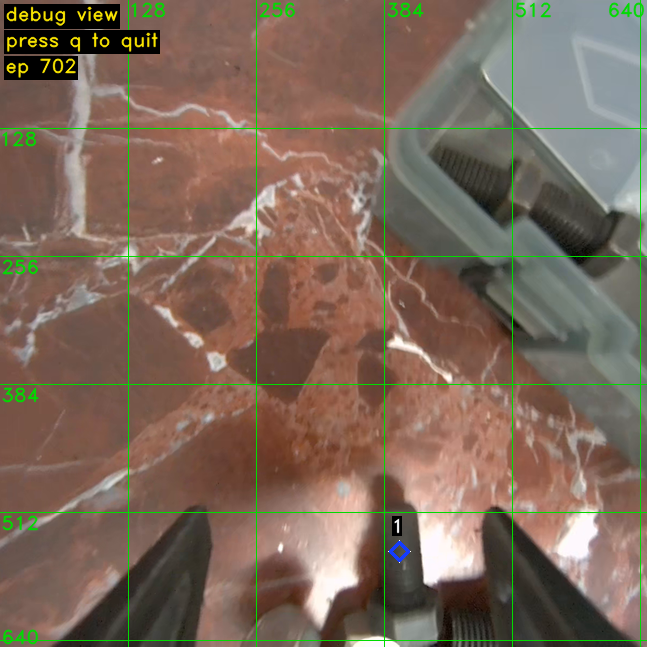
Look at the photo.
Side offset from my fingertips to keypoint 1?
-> right: 1.7 cm
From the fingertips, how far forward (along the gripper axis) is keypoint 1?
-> 1.1 cm
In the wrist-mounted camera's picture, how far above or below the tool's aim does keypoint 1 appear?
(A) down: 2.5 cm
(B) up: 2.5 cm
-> A
